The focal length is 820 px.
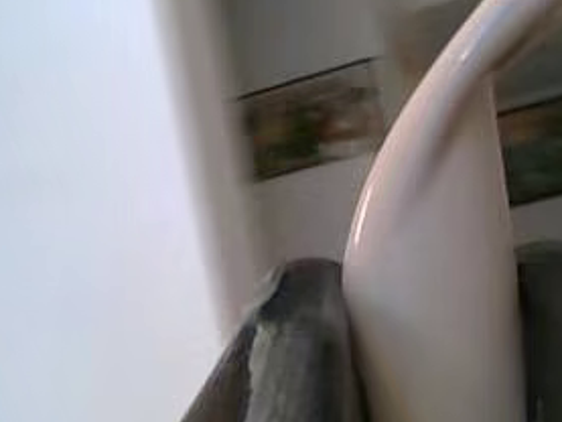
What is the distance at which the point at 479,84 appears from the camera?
77mm

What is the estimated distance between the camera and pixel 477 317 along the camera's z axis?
77 mm

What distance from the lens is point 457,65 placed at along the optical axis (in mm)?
76

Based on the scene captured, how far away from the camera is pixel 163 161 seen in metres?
0.972

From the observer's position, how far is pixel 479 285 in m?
0.077

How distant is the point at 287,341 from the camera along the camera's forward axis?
0.223 ft

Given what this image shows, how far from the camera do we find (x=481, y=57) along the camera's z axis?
0.249 ft

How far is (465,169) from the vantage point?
0.258 feet

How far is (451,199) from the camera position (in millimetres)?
78

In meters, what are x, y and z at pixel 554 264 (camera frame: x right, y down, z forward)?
(0.026, 0.005, 0.076)

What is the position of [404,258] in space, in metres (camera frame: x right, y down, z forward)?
(0.012, 0.005, 0.078)

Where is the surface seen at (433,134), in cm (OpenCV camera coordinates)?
(1.5, -0.7, 7.8)
